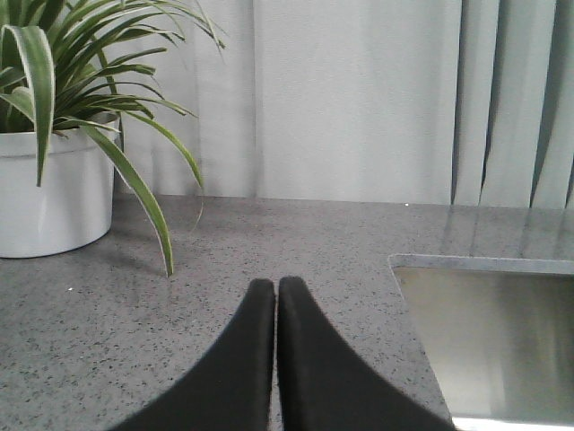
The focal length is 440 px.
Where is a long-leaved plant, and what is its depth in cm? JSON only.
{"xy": [81, 63], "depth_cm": 48.1}
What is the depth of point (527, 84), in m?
0.586
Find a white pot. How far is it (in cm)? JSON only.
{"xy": [49, 193], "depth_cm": 45.7}
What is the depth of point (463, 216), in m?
0.599
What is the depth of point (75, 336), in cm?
33.9
